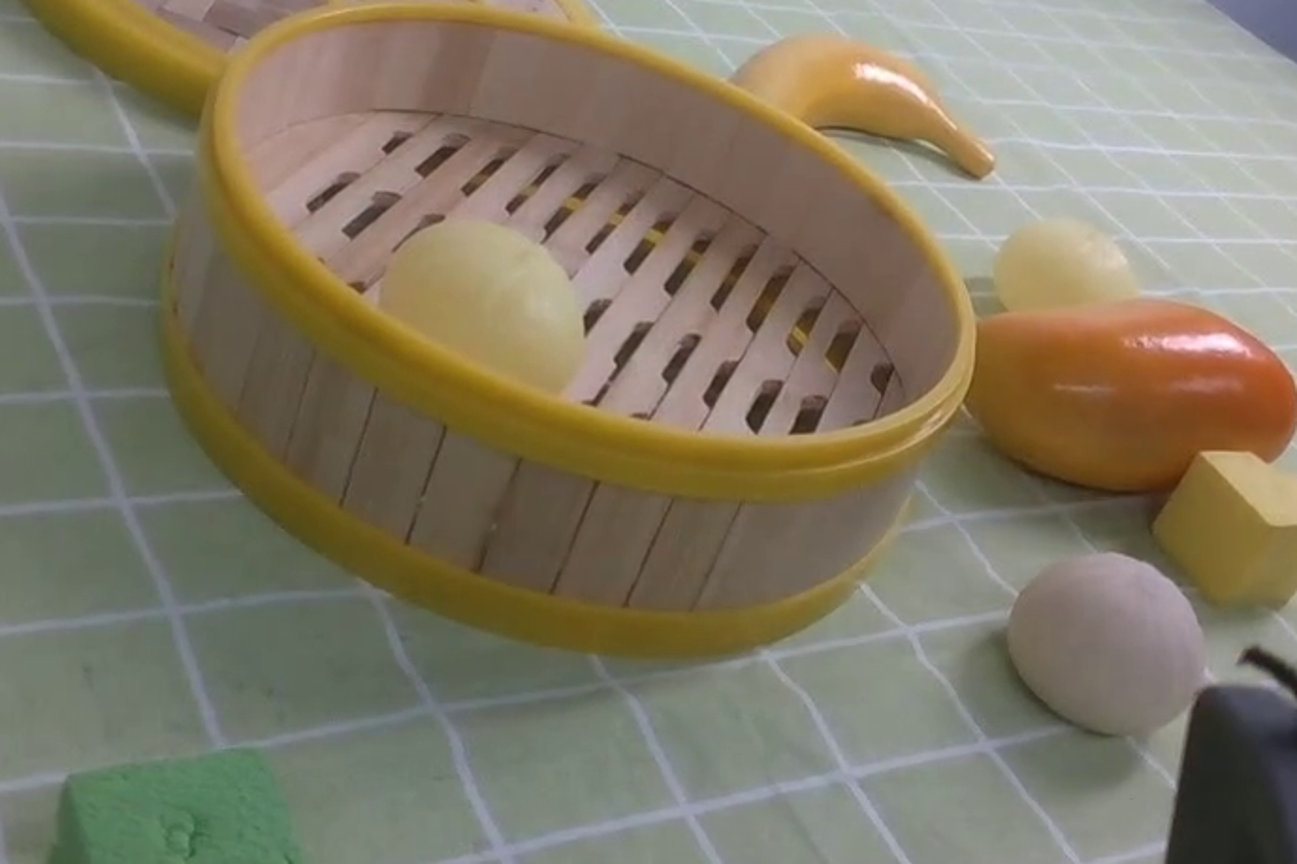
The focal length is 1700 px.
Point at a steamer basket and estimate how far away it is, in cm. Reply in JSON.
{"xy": [648, 516], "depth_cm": 38.9}
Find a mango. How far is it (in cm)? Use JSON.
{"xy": [1132, 384], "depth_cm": 52.2}
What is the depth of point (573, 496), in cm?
38.3
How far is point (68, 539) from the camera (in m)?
0.383
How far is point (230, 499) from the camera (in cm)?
41.1
